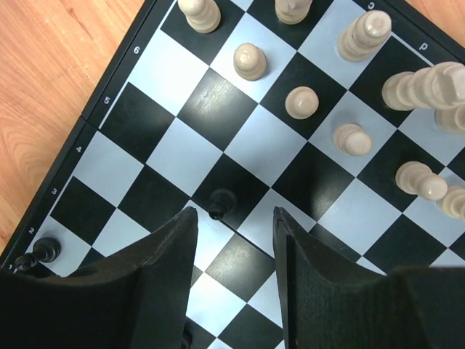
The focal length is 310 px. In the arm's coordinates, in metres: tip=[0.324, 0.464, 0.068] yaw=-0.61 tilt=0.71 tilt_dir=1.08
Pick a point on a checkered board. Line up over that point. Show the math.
Checkered board: pixel (187, 131)
Going straight down, the gripper lands at: (240, 202)
Gap right in the picture ≈ -0.028 m
Gap up in the picture ≈ 0.038 m
Picture right, in the arm's axes = (cos(yaw), sin(yaw)) = (cos(-0.61), sin(-0.61)) = (0.820, -0.573)
Picture up, in the arm's axes = (-sin(yaw), cos(yaw)) = (0.573, 0.820)
Move = gap right × picture right + gap up × picture up = -0.028 × (0.820, -0.573) + 0.038 × (0.573, 0.820) = (-0.001, 0.047) m
Target = tip + move = (0.324, 0.464) + (-0.001, 0.047) = (0.323, 0.511) m
Distance to move = √((-0.001)² + 0.047²) = 0.047 m
Lined up already (within 0.02 m)? 0.047 ≥ 0.02, so no
